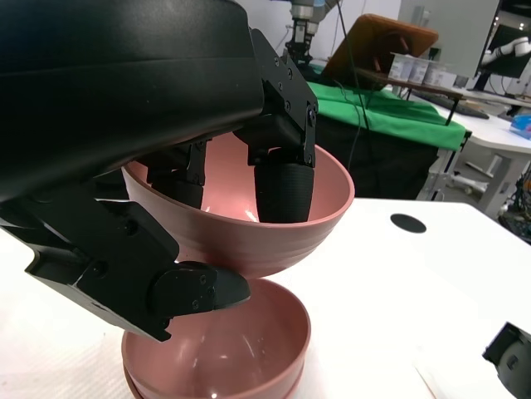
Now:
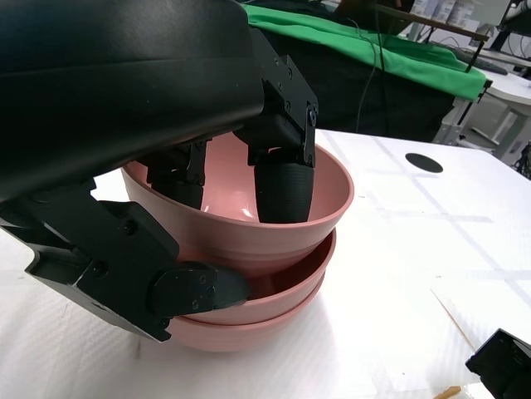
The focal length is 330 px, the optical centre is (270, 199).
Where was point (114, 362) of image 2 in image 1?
out of view
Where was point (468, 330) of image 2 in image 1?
out of view
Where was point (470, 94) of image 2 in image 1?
[452, 145]
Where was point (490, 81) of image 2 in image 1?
[470, 132]
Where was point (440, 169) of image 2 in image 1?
[424, 229]
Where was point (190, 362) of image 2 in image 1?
out of view
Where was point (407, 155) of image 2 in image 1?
[392, 217]
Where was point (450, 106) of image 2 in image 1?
[435, 157]
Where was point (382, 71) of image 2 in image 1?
[367, 129]
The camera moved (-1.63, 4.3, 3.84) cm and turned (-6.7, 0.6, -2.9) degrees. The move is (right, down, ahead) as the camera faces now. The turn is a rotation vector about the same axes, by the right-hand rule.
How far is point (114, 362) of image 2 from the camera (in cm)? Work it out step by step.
In image 1: out of view, so can't triangulate
Estimated depth ≈ 17.5 cm
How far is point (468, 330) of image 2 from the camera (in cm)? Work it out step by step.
In image 1: out of view, so can't triangulate
Estimated depth ≈ 24.5 cm
